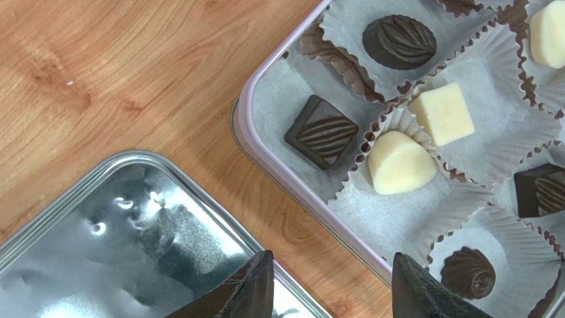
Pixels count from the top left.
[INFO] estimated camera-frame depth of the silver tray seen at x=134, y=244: 20.8 cm
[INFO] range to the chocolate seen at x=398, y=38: 21.7 cm
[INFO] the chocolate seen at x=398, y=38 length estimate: 3.6 cm
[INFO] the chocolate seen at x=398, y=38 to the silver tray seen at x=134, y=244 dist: 15.7 cm
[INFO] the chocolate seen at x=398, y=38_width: 2.5 cm
